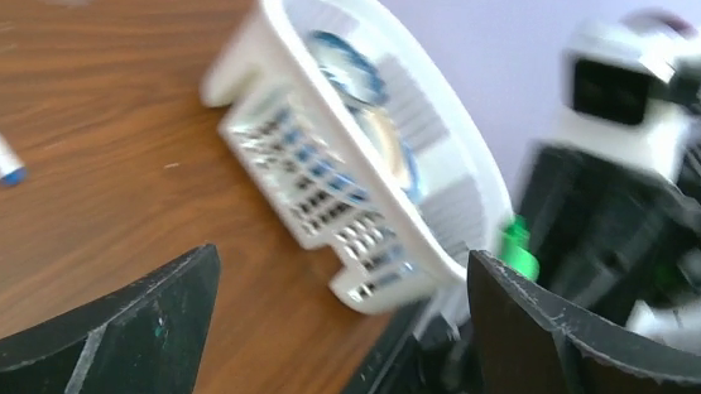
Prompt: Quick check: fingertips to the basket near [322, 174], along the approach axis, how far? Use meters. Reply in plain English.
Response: The fingertips would draw even with the basket near [322, 174] after a forward move of 0.258 m.

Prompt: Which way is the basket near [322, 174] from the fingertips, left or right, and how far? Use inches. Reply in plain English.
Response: The sideways correction needed to align the end effector with the basket near [322, 174] is 1.4 in to the left.

